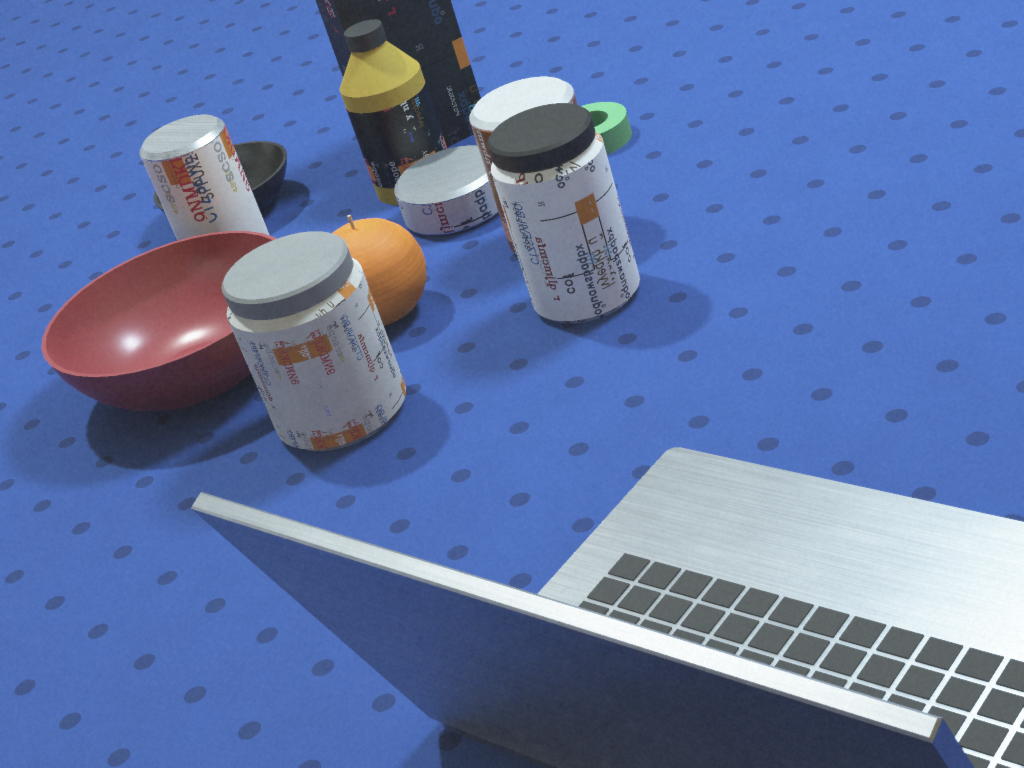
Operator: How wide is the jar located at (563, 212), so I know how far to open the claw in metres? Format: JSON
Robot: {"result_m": 0.07}
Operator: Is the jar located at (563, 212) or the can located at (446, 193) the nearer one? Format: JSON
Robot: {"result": "jar"}
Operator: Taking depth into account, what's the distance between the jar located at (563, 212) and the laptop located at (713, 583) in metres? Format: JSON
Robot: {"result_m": 0.30}
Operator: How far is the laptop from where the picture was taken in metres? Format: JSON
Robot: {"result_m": 0.81}
